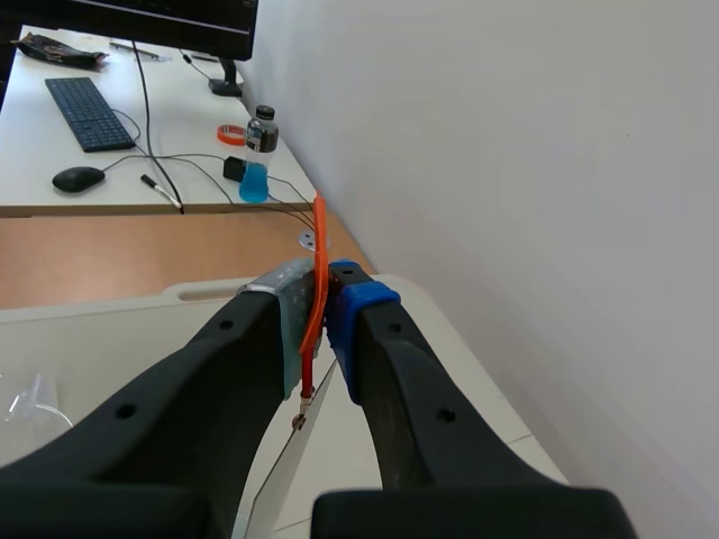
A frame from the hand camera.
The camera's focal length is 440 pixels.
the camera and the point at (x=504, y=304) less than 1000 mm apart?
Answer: yes
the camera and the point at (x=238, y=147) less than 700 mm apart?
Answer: no
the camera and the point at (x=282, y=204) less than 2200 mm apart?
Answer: yes
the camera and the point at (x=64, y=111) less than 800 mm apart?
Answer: no
